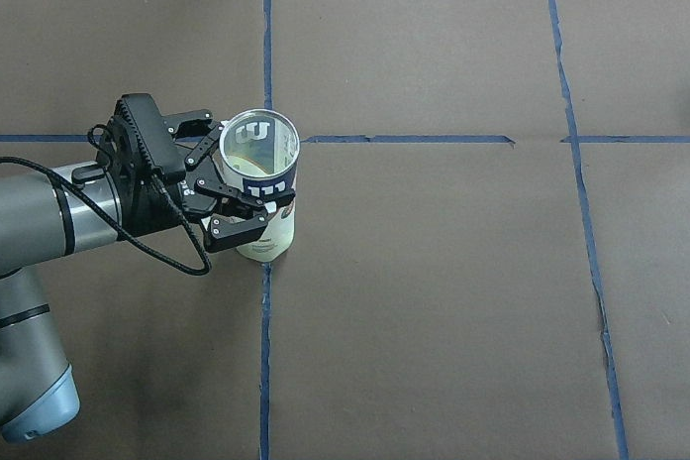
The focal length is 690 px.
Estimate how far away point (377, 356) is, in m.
0.799
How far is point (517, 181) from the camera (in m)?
0.885
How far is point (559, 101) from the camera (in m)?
0.924
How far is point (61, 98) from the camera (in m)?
0.919
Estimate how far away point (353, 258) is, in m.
0.844
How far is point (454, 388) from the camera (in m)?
0.789
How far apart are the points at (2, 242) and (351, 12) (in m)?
0.622
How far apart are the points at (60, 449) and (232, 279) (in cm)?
26.6
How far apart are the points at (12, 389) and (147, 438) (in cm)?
19.7
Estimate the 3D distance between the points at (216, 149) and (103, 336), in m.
0.284
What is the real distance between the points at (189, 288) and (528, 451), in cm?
42.4
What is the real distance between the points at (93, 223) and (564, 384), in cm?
55.6
